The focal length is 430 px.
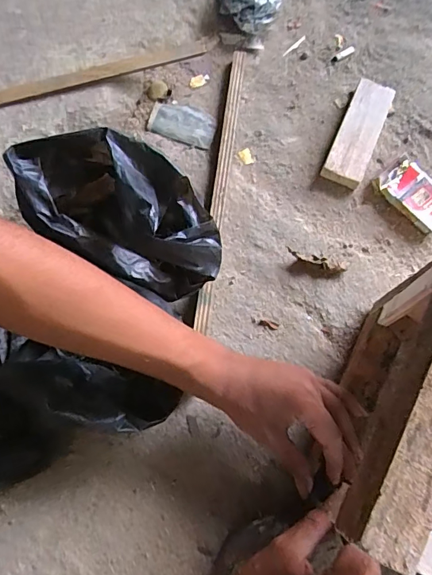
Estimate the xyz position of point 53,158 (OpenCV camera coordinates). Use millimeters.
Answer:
(-155, -123, 414)

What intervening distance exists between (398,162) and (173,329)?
1.235ft

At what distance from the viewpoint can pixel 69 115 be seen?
541 millimetres

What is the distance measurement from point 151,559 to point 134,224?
322mm

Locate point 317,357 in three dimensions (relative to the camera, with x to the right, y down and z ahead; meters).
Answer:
(0.112, 0.077, 0.479)

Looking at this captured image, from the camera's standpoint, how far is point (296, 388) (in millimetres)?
362

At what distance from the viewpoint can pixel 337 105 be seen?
58.8 cm

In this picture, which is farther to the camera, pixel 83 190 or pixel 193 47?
pixel 193 47

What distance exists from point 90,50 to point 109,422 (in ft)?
1.555

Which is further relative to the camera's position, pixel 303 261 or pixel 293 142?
pixel 293 142

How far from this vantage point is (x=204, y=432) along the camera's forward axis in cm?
45.6

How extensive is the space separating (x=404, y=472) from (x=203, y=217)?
298 millimetres

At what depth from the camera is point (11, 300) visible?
10.91 inches

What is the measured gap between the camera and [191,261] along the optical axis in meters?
0.433

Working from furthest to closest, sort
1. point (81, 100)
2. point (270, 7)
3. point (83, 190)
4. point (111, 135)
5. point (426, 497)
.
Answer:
point (270, 7)
point (81, 100)
point (83, 190)
point (111, 135)
point (426, 497)

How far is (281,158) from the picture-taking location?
563 millimetres

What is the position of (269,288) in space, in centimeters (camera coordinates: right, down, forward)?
(6.2, 0.1, 50.5)

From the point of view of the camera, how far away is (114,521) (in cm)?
42.9

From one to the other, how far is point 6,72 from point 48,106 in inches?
3.01

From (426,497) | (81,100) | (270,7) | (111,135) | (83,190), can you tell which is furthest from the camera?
(270,7)

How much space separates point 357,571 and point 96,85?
57.2cm

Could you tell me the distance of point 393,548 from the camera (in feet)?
0.733

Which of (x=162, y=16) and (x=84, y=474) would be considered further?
(x=162, y=16)
